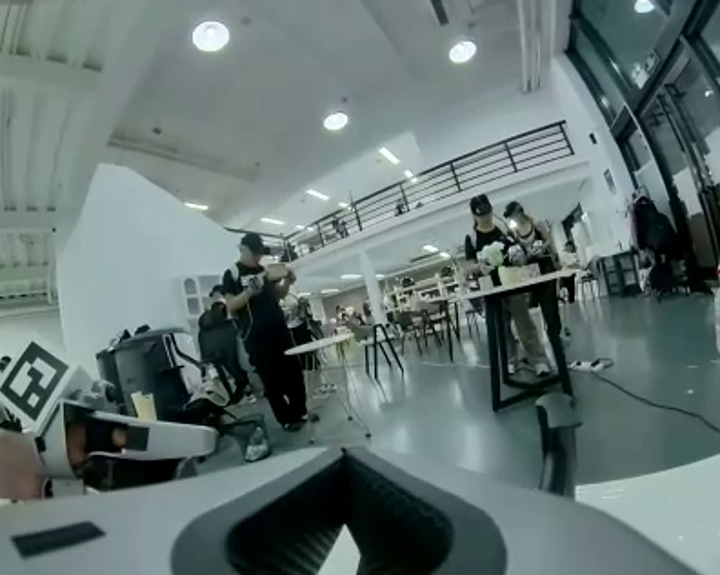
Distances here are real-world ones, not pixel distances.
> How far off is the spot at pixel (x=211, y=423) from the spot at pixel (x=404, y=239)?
I'd say 5.75 m.
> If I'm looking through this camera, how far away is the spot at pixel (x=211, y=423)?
Maybe 1.87 m.
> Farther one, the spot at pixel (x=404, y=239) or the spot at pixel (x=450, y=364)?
Farther: the spot at pixel (x=404, y=239)
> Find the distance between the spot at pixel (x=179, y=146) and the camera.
Looks like 5.66 m.
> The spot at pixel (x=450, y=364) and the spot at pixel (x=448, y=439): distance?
Close to 1.61 m.
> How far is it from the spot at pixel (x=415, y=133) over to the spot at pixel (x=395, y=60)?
It's about 1.99 m.
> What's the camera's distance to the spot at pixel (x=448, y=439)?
It's roughly 1.36 m from the lens.
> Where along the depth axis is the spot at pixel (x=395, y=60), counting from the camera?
Roughly 4.87 m from the viewpoint.
